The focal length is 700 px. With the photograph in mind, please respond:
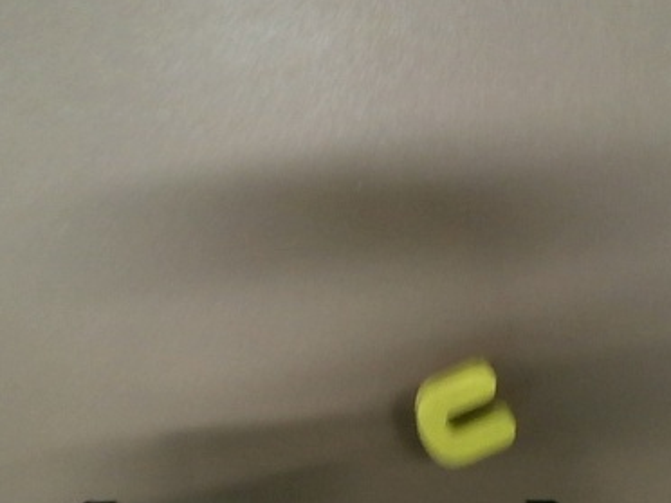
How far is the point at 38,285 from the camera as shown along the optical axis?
7.50 inches

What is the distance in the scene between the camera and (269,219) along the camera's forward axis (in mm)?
185

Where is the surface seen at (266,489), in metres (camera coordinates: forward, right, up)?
(0.199, -0.020, -0.068)

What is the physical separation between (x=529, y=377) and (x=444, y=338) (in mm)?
26

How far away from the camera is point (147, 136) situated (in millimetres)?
183

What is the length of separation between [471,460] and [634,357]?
0.176ft

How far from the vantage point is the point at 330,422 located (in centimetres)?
19.5

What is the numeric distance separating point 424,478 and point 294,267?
71 mm

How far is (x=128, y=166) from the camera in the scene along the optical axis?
0.604 feet

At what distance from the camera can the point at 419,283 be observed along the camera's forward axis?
0.615 feet

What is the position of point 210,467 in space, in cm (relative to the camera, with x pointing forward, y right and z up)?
(19.8, -3.5, -6.1)

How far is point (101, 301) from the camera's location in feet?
0.63

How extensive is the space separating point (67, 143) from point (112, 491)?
0.10m

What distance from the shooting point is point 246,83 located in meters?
0.18

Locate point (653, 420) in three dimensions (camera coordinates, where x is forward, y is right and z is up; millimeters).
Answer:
(193, 90, -48)

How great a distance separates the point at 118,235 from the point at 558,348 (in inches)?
4.83

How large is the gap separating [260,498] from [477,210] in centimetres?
10.2

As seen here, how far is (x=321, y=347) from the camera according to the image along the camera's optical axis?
0.627 feet
